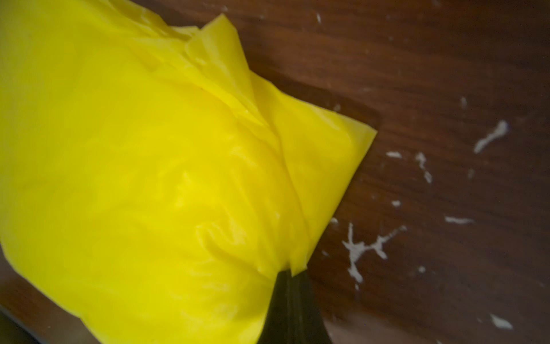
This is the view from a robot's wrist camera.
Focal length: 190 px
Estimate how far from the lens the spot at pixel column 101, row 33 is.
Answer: 9.6 cm
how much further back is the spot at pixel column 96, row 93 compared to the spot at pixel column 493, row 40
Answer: 3.1 cm
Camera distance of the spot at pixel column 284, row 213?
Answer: 8.2 cm
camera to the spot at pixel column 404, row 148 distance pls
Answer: 8.1 cm
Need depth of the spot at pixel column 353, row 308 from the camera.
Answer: 9.4 cm
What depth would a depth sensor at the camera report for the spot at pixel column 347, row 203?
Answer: 8.9 cm
